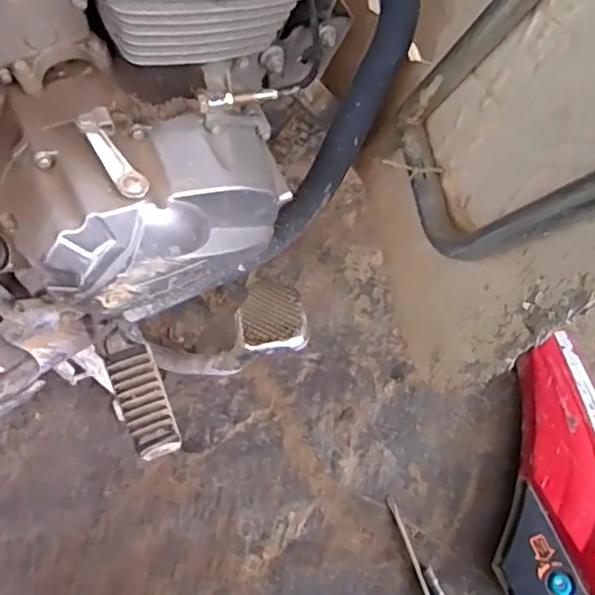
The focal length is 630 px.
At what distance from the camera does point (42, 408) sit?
853 millimetres

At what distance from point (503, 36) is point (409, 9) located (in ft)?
0.278

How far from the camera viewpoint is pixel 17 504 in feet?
2.644

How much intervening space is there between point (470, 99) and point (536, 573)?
21.66 inches

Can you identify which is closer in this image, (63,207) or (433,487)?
(63,207)

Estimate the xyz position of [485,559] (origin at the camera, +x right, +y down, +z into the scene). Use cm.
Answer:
(23.5, 32.7, 75.1)

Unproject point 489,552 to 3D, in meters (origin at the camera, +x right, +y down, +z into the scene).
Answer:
(0.240, 0.319, 0.752)

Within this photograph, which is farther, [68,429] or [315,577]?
[68,429]

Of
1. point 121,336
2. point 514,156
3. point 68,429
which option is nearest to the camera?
point 514,156

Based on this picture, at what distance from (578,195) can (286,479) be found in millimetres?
550

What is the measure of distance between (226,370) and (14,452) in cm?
45.0

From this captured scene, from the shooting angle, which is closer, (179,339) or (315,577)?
(315,577)

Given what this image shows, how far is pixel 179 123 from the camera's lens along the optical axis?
0.478m

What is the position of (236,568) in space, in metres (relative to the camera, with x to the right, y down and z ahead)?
(-0.075, 0.338, 0.768)

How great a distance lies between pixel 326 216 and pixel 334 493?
416 millimetres

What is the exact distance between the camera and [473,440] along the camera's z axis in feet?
2.707

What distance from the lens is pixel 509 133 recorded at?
1.609 ft

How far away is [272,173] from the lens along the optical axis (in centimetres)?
52.3

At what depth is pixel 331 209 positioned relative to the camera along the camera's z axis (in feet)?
3.189

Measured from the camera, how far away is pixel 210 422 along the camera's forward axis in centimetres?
84.7

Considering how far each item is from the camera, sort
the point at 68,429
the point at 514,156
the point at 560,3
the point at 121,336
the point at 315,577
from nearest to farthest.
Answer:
the point at 560,3, the point at 514,156, the point at 121,336, the point at 315,577, the point at 68,429

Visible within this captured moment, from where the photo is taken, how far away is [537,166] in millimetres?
468

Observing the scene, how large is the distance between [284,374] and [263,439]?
0.094 m
